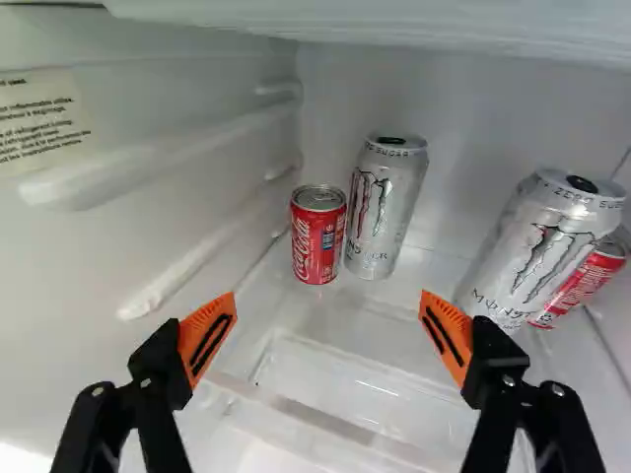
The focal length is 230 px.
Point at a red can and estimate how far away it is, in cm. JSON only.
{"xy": [317, 236], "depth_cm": 22.2}
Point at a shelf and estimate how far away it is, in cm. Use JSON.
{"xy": [325, 364], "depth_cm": 36.8}
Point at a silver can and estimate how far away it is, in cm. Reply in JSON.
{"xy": [387, 208], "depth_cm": 21.8}
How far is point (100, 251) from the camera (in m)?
0.127
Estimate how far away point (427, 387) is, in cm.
34.4
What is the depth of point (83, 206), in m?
0.114
